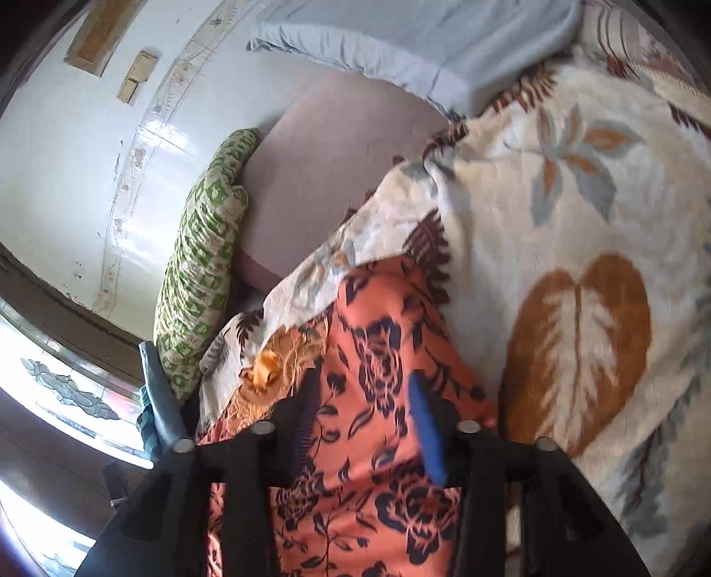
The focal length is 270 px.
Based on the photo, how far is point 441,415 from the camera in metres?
0.09

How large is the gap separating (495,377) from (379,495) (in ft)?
0.37

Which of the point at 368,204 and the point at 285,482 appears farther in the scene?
the point at 368,204

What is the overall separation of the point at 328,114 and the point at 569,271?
415 mm

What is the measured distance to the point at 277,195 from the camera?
1.456 ft

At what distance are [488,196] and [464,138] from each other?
0.10 meters

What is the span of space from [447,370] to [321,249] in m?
0.32

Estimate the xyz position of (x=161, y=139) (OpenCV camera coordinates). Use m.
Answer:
(-0.574, -0.473, 0.524)

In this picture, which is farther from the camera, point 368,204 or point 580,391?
point 368,204

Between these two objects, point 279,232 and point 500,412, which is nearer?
point 500,412

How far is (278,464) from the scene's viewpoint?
0.231ft

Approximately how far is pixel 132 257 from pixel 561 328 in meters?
1.20

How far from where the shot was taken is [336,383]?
0.826 ft

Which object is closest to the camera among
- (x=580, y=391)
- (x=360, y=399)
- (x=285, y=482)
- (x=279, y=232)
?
(x=285, y=482)

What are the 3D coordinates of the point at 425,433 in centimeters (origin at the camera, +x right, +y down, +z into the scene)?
(2.4, 4.7, 9.0)

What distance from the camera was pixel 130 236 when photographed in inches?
28.10

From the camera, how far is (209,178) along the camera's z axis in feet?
1.28

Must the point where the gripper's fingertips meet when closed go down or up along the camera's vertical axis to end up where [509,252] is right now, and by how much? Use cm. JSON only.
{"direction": "up", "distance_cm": 7.7}

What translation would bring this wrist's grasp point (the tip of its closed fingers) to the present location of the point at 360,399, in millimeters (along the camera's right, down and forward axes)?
(-1, 46, 95)

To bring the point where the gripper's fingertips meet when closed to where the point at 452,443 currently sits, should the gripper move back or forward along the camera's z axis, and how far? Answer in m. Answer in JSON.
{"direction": "back", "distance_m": 0.051}

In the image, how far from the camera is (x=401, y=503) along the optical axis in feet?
0.46

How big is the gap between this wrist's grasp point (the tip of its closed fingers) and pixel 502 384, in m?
0.10

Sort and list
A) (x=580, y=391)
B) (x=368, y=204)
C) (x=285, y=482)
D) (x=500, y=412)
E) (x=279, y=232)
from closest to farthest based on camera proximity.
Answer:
(x=285, y=482) → (x=580, y=391) → (x=500, y=412) → (x=368, y=204) → (x=279, y=232)

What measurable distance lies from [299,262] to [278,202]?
0.12m

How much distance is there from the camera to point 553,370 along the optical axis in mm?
135

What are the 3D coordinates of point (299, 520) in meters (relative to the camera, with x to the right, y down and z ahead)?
(-0.057, 0.204, 0.193)

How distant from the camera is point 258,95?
51.1 centimetres
